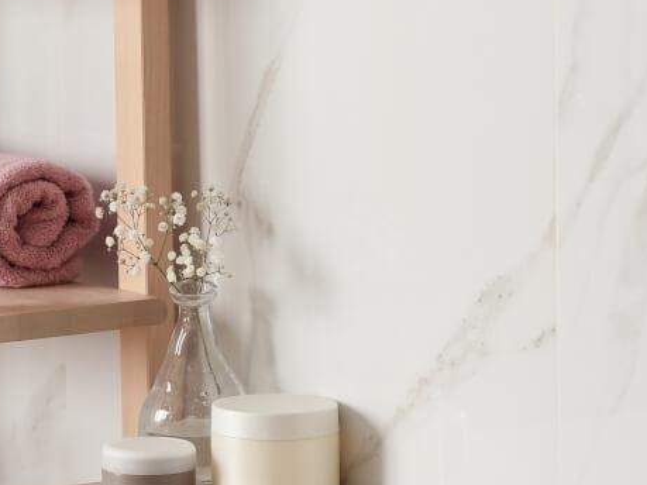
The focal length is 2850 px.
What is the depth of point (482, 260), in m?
2.05
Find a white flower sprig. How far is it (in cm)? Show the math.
Position in the image: (169, 224)
Edges: (99, 217), (222, 244)
Size in the image = sqrt((222 - 99)**2 + (244 - 217)**2) = 126 px
Actual size ~ 10.0 cm
Distance from the camera = focal length * actual size / size in the image = 2850 * 10.0 / 126 = 226.2 cm
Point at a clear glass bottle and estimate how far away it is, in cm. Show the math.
Position in the image: (190, 378)
Edges: (196, 282), (196, 484)
Size in the image = 484 - 282 = 202 px
Actual size ~ 15.8 cm
Distance from the camera = focal length * actual size / size in the image = 2850 * 15.8 / 202 = 222.9 cm
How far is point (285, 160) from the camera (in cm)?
222.0
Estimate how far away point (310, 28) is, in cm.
218.8
